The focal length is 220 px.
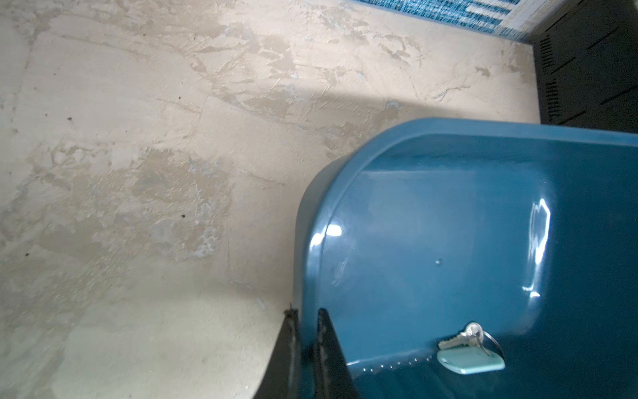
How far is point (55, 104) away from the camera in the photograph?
175 mm

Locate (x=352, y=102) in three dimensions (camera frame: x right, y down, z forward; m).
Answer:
(0.045, -0.090, 0.234)

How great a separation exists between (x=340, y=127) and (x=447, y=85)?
0.16 m

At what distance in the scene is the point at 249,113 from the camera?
0.21 meters

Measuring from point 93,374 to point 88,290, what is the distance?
1.83 inches

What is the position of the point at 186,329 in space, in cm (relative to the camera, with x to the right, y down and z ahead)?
(-8.1, 8.4, 14.8)

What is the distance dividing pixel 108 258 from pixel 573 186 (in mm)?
338

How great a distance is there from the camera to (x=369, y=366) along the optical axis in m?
0.16

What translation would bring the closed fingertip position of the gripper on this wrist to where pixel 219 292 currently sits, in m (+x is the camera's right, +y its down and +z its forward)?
(-0.064, 0.015, 0.063)

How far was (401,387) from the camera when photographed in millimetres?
155

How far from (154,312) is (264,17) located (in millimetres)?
278

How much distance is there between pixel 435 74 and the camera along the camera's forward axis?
27.4cm

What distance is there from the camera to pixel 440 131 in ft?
0.29

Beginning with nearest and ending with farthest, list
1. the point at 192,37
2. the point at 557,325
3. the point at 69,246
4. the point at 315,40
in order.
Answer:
the point at 69,246 < the point at 557,325 < the point at 192,37 < the point at 315,40

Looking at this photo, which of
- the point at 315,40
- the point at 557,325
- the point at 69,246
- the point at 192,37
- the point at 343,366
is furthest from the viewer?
the point at 315,40

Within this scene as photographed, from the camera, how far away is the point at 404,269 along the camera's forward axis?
0.17 meters

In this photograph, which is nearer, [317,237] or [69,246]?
[317,237]

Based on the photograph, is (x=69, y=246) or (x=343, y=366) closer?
(x=343, y=366)

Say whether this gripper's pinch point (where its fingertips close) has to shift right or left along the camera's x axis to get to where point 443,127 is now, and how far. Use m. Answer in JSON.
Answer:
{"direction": "right", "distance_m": 0.052}

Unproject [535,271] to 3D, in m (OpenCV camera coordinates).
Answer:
(0.192, 0.061, 0.188)

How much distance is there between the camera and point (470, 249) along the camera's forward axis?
0.18 meters

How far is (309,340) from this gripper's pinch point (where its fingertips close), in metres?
0.02

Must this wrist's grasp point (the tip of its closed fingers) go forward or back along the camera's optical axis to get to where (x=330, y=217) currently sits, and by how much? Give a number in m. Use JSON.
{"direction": "back", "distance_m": 0.022}

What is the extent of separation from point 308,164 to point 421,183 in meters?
0.09

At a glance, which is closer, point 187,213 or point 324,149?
point 187,213

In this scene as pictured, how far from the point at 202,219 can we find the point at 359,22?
278 millimetres

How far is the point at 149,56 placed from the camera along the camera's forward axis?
0.668 ft
